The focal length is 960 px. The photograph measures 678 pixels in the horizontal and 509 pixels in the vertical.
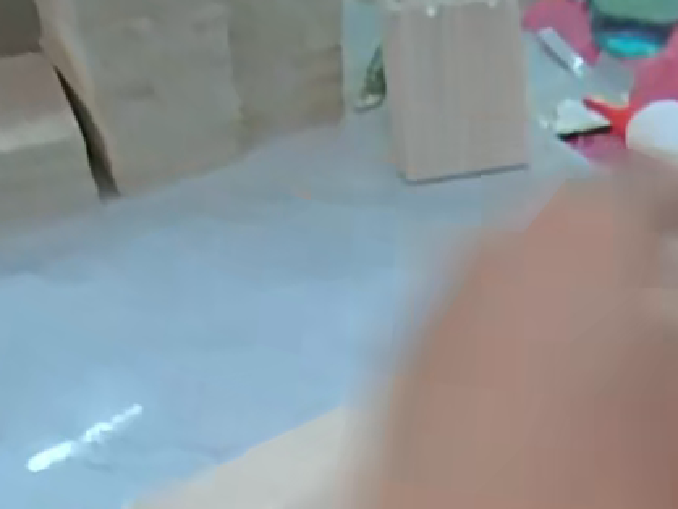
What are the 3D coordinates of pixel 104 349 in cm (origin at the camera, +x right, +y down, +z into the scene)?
(-12.6, 5.1, 51.8)

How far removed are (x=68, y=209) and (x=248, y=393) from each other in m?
0.177

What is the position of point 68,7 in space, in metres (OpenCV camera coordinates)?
(-0.154, -0.141, 0.558)

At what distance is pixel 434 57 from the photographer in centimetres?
66.3

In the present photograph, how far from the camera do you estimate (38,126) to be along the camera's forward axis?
58.6 cm

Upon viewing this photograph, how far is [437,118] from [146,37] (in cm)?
23.1

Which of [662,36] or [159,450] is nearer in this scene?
[159,450]

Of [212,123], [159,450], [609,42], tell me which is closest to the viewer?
[159,450]

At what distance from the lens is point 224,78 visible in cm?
61.7

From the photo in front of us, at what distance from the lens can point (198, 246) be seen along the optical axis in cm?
58.1

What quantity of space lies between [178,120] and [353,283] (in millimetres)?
153

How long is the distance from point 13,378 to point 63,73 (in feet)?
0.714

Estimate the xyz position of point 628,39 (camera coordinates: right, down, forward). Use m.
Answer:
(0.253, -0.188, 0.838)

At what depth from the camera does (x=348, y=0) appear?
0.840 metres

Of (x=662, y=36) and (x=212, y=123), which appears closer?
(x=212, y=123)

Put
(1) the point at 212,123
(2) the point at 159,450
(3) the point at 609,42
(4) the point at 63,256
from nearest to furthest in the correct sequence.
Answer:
(2) the point at 159,450
(4) the point at 63,256
(1) the point at 212,123
(3) the point at 609,42

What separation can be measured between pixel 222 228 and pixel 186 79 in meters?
0.094

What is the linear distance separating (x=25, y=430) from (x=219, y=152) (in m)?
0.232

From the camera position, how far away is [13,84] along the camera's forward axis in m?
0.614

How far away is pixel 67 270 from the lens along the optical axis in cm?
56.1

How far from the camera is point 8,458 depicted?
466mm

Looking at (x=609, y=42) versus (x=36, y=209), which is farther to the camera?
(x=609, y=42)

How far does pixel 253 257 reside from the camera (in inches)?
23.07
